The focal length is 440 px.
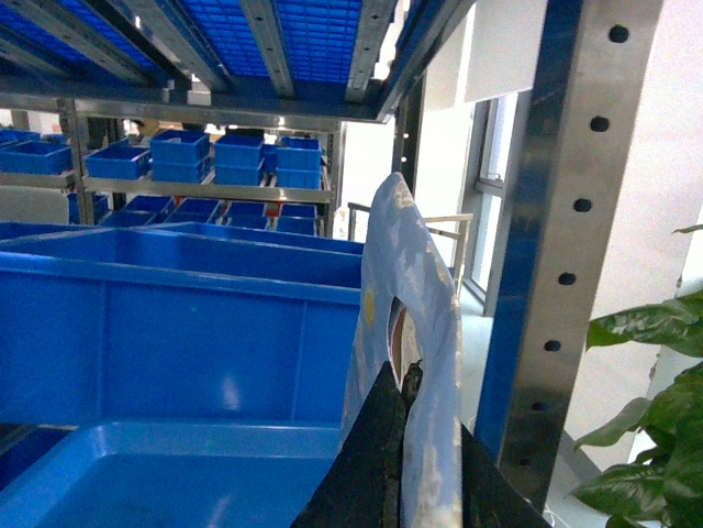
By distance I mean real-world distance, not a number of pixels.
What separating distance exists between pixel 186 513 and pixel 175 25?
0.585 m

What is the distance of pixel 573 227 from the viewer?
270mm

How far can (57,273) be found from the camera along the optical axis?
38.4 centimetres

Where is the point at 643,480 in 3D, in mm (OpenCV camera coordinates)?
(618, 454, 963)

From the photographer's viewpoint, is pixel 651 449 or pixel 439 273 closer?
pixel 439 273

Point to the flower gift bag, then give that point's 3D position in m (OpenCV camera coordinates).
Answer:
(412,276), at (0.010, 0.001, 0.087)

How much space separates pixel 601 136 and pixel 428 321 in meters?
0.232

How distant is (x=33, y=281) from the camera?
15.27 inches

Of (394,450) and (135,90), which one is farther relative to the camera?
(135,90)

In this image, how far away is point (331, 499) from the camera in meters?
0.062

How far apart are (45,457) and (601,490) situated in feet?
3.508

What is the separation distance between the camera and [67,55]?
79.7 cm

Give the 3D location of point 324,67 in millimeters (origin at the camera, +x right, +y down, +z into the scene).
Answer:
(-65, -373, 801)

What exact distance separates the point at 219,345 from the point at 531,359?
0.278m

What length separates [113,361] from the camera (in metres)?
0.410

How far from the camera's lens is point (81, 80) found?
865mm

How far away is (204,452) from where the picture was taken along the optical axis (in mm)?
425

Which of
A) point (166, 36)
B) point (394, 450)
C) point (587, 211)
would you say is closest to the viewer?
point (394, 450)

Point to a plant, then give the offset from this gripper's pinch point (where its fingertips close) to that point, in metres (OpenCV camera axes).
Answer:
(659, 418), offset (0.612, 0.280, 0.813)
